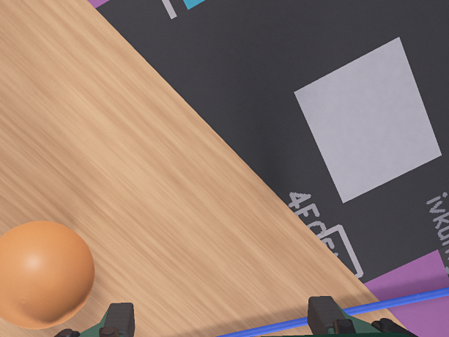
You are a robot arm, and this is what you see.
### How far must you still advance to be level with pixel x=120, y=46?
0.025 meters

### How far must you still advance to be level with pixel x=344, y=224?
0.025 meters

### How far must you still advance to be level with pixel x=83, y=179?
0.024 meters

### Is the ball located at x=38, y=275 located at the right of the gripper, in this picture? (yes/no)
no

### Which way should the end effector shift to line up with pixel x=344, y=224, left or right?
right

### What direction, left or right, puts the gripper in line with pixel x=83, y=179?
left

